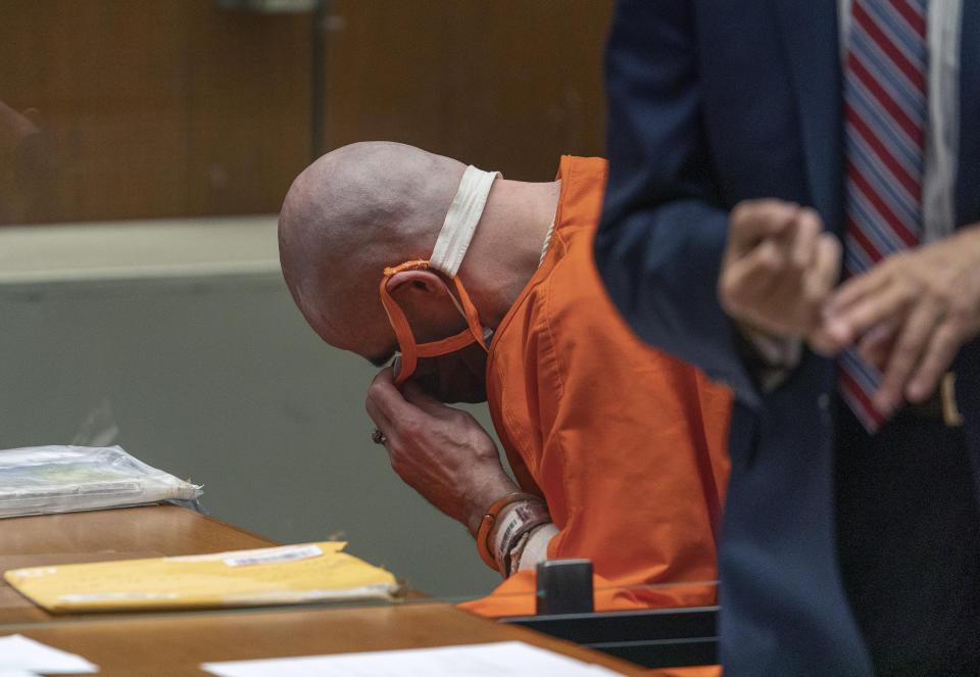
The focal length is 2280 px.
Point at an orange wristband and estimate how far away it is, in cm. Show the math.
Location: (492, 520)
Edges: (480, 557), (516, 491)
Apparent span = √((516 - 480)² + (557 - 491)²) = 75 px
True span ≈ 6.7 cm
Distance from the camera = focal length · true span / apparent span = 2280 · 6.7 / 75 = 203.7 cm
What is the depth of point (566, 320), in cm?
195.8
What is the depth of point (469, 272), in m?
2.07
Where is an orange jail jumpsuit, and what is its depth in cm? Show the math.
Location: (605, 426)
Edges: (565, 156), (650, 606)
Apparent span = √((650 - 565)² + (606 - 156)²) = 458 px
True span ≈ 38.8 cm
Distance from the camera = focal length · true span / apparent span = 2280 · 38.8 / 458 = 193.2 cm
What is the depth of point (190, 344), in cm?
197.7
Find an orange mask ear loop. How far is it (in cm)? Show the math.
Location: (406, 328)
Edges: (381, 286), (486, 349)
Apparent span = √((486 - 381)² + (349 - 286)²) = 122 px
True span ≈ 11.2 cm
Distance from the camera = focal length · true span / apparent span = 2280 · 11.2 / 122 = 209.3 cm
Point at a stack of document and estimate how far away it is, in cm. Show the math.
Location: (206, 581)
Edges: (10, 584), (390, 575)
Apparent span = √((390 - 10)² + (584 - 575)²) = 380 px
True span ≈ 27.8 cm
Distance from the camera = focal length · true span / apparent span = 2280 · 27.8 / 380 = 166.8 cm
